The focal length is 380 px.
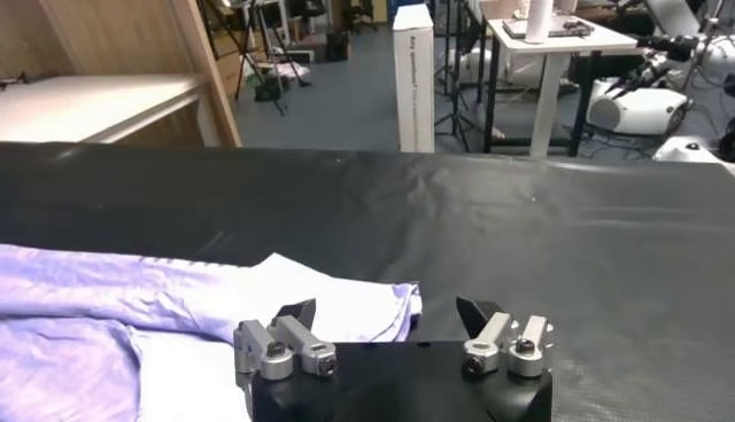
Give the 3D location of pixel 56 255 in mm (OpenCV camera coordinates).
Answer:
(-355, 43, 424)

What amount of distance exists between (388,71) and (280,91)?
48.16 inches

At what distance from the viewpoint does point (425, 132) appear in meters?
1.222

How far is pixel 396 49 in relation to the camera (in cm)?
110.3

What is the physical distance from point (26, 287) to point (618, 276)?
22.90 inches

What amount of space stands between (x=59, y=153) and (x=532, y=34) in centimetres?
125.6

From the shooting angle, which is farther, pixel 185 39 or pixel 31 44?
pixel 31 44

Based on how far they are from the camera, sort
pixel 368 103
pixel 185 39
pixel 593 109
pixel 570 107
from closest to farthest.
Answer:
pixel 185 39 < pixel 593 109 < pixel 570 107 < pixel 368 103

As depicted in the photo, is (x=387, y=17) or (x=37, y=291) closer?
(x=37, y=291)

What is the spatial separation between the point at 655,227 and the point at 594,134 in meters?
2.399

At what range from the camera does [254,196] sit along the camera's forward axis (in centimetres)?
52.5

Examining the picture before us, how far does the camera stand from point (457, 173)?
528 mm

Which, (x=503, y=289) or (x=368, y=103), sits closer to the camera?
(x=503, y=289)

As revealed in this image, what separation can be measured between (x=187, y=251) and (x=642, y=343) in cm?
44.8

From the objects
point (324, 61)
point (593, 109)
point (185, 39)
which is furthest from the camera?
point (324, 61)

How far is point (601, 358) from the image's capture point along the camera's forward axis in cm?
28.2

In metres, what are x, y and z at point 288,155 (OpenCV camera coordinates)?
(-0.134, -0.102, 0.627)

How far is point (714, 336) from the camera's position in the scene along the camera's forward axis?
0.289 m

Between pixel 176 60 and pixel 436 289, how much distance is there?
1.581 meters

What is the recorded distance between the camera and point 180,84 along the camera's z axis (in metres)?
1.180

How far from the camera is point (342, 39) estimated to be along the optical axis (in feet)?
16.044

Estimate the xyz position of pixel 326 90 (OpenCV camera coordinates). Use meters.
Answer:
(-0.437, -1.289, 3.836)

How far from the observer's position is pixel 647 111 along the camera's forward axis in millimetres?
2252
